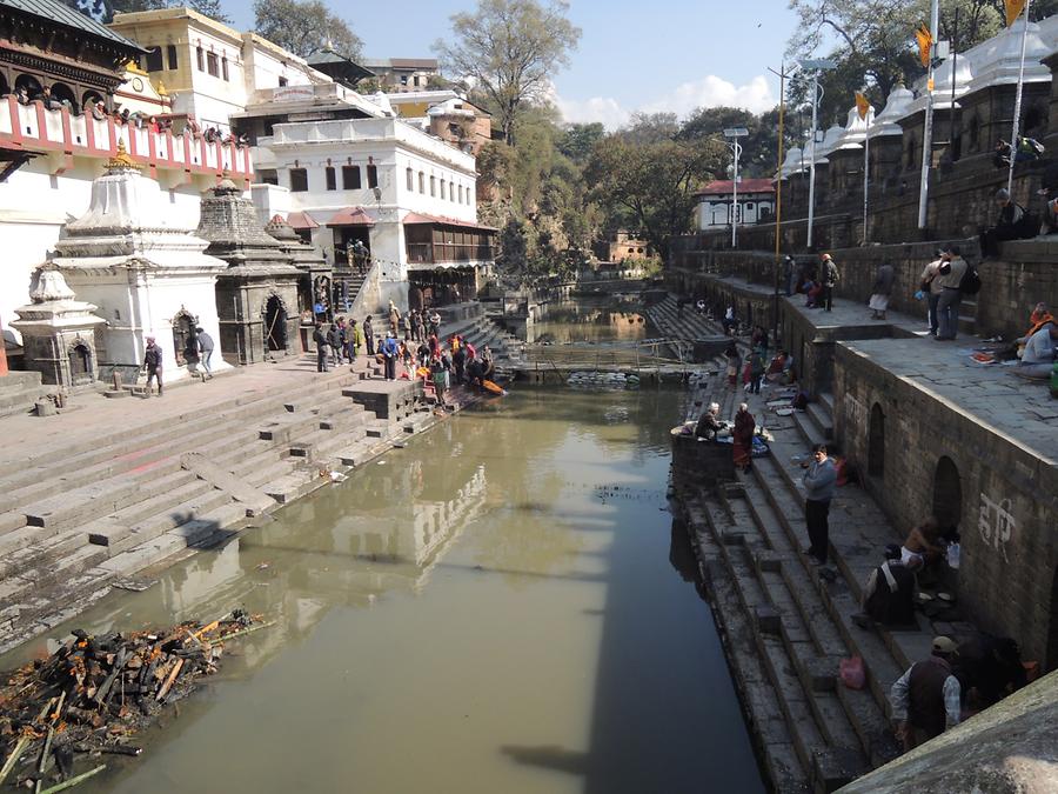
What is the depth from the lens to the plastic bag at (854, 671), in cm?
646.9
